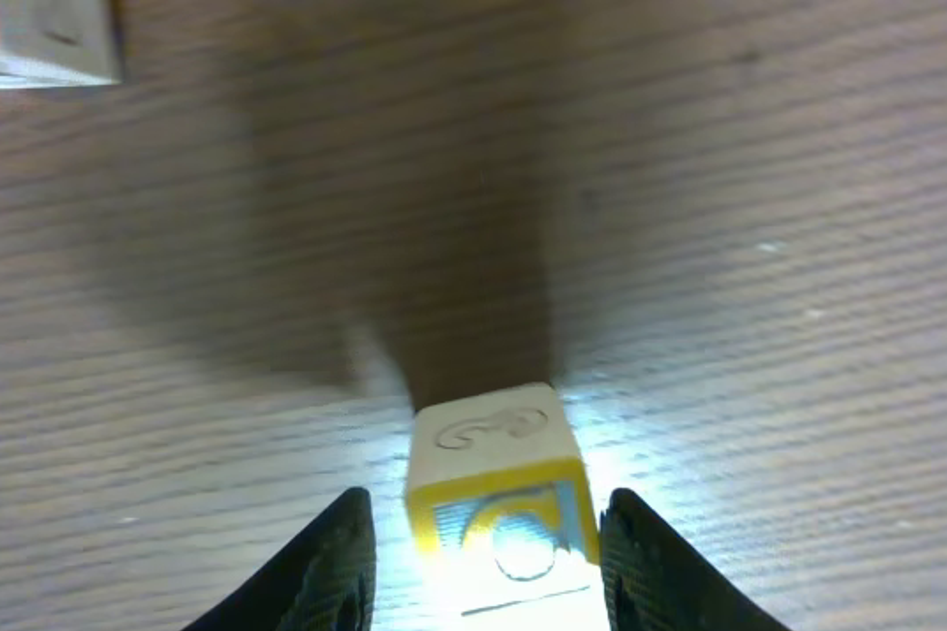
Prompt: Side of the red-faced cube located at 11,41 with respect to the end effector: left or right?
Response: Looks like left.

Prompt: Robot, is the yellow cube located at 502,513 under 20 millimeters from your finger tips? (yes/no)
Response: yes

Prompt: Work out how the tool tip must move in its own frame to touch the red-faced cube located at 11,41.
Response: You'd move 62 millimeters left, 72 millimeters up and 13 millimeters forward.

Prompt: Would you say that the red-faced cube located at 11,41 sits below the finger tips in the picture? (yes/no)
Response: No.

